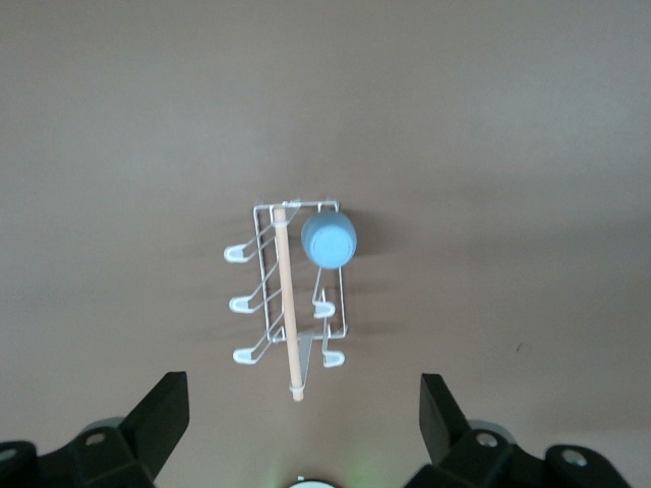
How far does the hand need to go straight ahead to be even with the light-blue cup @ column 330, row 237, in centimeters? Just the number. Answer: 31.5
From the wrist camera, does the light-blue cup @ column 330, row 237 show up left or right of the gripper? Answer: right
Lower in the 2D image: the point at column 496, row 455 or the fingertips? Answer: the point at column 496, row 455
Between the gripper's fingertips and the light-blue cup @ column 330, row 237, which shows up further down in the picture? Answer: the gripper's fingertips
